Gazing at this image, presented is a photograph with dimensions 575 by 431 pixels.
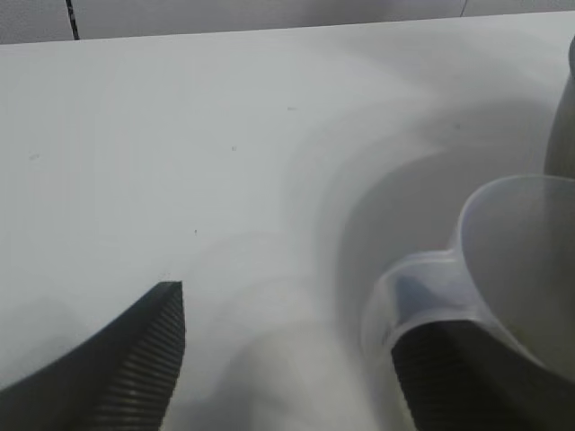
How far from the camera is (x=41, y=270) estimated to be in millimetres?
193

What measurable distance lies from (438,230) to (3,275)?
0.644ft

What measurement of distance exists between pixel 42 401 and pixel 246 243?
0.147m

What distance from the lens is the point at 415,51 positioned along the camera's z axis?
36.5 cm

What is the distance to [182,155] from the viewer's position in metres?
0.252

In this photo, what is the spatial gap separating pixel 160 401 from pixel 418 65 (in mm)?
312

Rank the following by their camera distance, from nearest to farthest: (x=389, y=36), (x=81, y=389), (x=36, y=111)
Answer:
(x=81, y=389) < (x=36, y=111) < (x=389, y=36)

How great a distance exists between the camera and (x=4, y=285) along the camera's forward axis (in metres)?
0.186

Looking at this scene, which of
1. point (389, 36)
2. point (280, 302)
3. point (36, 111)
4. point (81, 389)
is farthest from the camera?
point (389, 36)

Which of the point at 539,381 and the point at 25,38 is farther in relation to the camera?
the point at 25,38

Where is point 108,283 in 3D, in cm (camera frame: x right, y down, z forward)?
(-7.6, 3.3, 19.2)

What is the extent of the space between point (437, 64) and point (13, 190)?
0.294m

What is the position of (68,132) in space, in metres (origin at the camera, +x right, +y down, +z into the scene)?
(-0.122, -0.039, 0.254)

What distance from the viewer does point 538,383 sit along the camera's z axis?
73 mm

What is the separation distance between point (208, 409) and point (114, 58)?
0.241 meters

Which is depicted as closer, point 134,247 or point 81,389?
point 81,389

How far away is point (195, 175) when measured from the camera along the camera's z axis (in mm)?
242

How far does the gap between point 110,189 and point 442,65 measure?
0.258m

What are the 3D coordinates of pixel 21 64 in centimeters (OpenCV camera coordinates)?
(-17.0, -8.7, 29.2)

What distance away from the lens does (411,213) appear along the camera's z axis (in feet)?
0.788

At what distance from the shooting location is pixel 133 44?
0.326 metres

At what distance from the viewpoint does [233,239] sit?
215 millimetres

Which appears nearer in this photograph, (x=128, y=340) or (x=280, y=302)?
(x=128, y=340)
